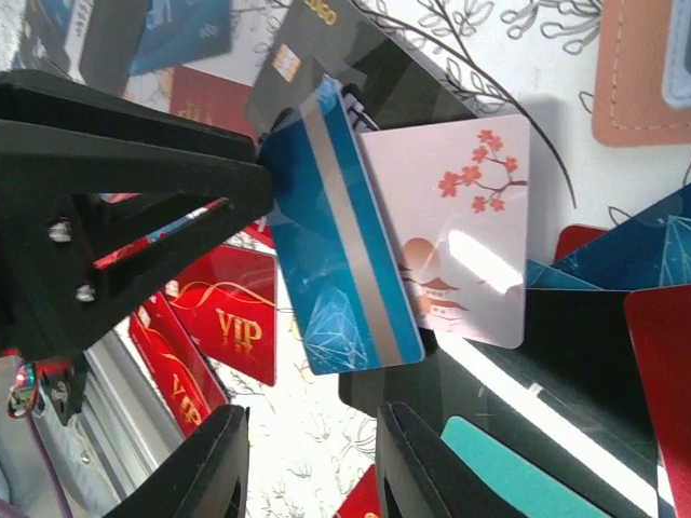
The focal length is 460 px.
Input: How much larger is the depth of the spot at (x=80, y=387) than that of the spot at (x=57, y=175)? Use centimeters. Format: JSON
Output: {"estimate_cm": 20.7}
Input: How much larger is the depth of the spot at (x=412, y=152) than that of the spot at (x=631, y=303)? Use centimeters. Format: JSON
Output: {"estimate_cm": 2.6}
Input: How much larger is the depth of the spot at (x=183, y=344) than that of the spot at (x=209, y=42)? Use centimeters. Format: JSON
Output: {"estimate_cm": 4.0}
